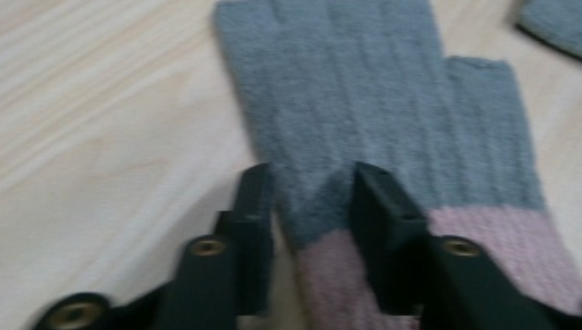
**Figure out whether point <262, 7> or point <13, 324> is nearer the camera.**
point <13, 324>

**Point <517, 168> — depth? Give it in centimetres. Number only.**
11.3

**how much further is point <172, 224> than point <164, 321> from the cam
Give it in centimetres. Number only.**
5.7

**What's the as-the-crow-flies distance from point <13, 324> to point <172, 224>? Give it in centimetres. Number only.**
4.9

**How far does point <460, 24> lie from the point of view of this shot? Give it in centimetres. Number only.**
16.0

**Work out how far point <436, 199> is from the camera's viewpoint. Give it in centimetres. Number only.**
10.2

